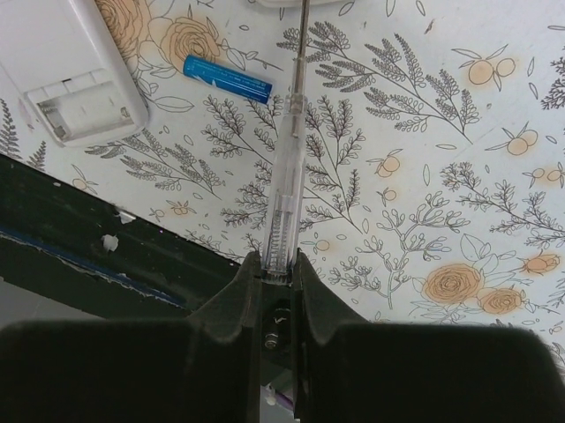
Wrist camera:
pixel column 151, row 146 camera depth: 19.9 cm.
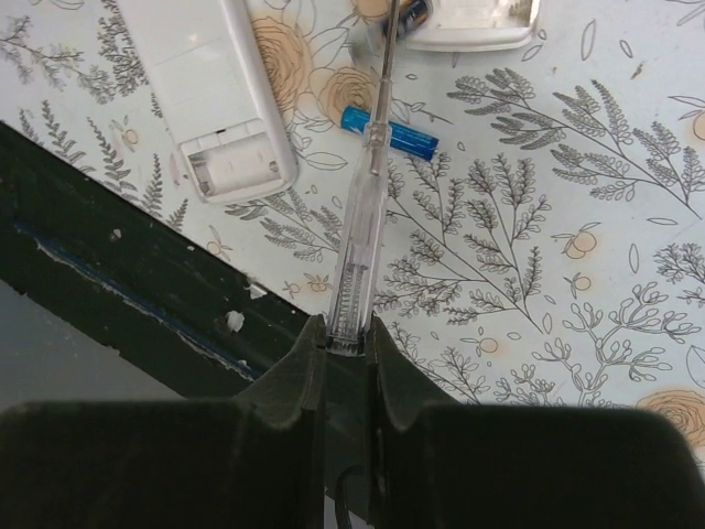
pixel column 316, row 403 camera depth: 7.8 cm.
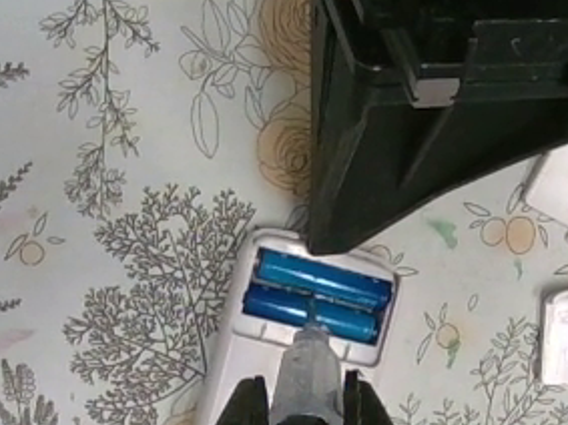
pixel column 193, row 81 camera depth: 25.5 cm.
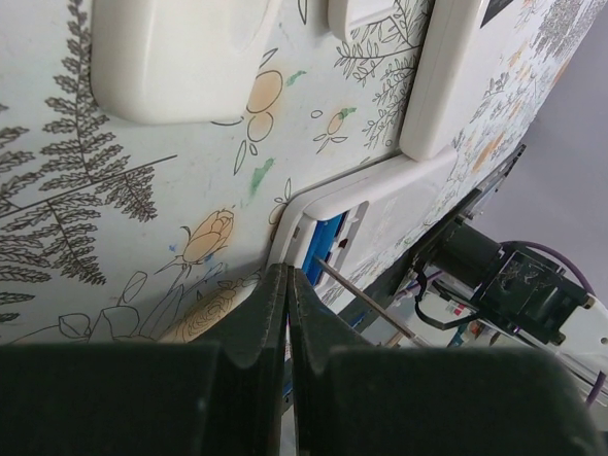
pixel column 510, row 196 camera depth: 71.3 cm.
